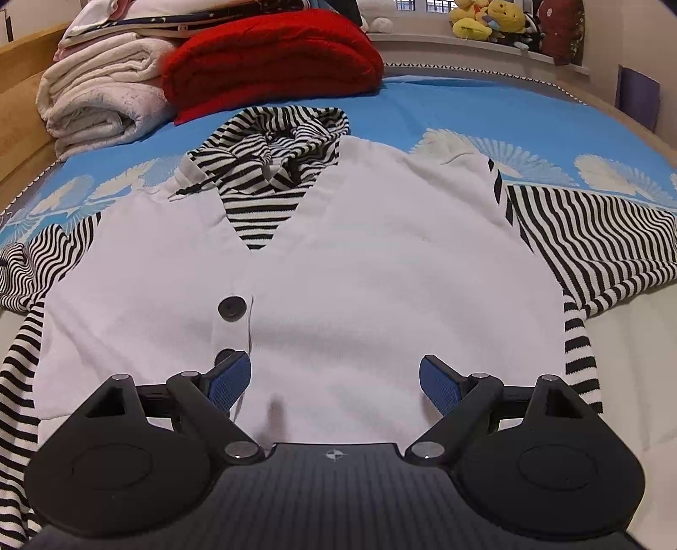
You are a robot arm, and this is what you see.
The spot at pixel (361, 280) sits 9.7 in from the camera.
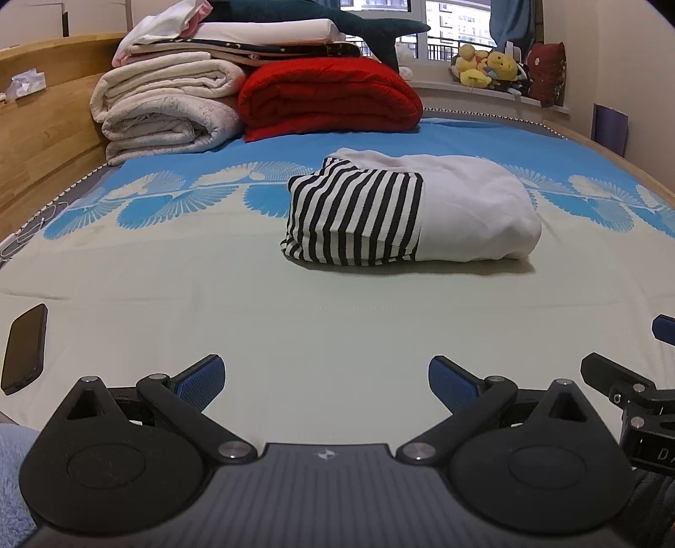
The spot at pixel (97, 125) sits 35.8 in from the camera.
